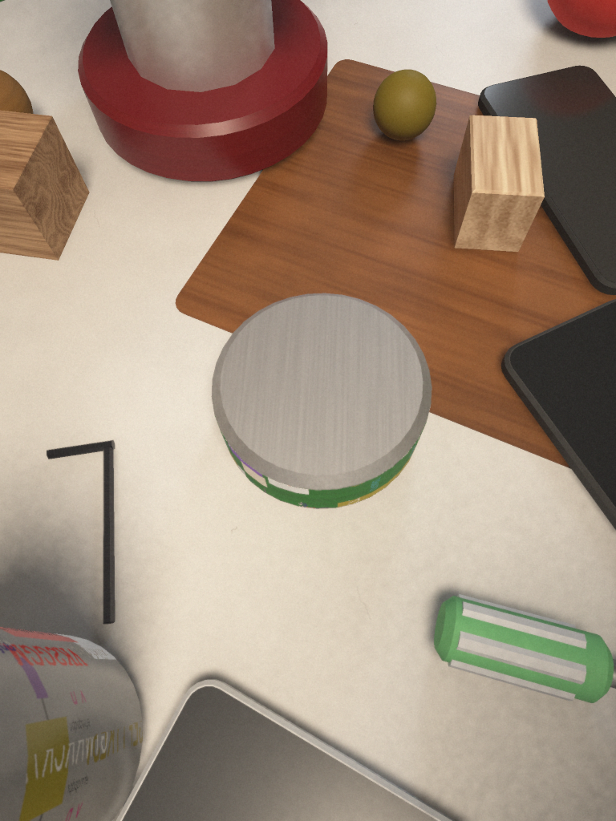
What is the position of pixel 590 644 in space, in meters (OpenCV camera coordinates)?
(0.094, 0.077, 0.185)

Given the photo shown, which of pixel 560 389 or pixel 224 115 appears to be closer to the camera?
pixel 560 389

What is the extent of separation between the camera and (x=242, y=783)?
0.596 ft

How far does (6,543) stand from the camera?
224mm

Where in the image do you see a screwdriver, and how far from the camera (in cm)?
(524, 649), 18.3 cm

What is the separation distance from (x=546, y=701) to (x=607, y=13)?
1.170 ft

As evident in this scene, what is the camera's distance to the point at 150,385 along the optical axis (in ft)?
0.829

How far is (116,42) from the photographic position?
0.986ft

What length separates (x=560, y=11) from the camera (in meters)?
0.330

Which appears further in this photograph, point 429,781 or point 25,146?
point 25,146

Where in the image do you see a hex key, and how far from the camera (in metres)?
(107,516), 0.224 metres

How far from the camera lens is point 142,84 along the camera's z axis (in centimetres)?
28.6

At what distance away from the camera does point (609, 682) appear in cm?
18.1

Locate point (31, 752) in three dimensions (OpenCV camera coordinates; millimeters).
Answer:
(-59, 73, 119)

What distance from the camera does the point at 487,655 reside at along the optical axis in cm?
18.3

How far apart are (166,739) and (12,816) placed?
8.4 cm

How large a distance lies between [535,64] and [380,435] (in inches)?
11.07

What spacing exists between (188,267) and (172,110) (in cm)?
7.8
